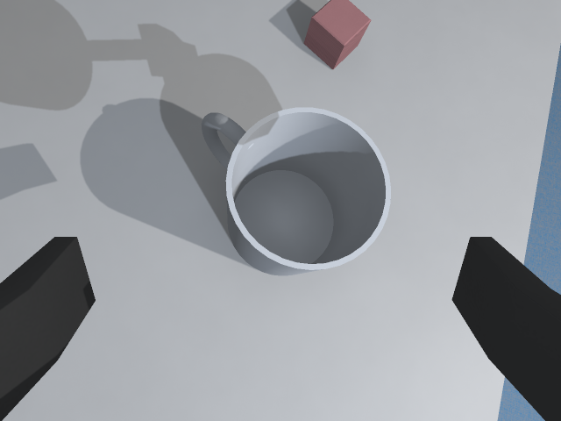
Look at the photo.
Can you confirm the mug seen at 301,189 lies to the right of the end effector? Yes
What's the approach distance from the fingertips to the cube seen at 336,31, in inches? About 9.9 inches
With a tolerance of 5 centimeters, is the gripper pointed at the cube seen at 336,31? No
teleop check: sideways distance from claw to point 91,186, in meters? 0.143 meters left
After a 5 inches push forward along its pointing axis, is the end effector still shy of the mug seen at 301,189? Yes
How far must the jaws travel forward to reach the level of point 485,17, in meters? About 0.333 meters
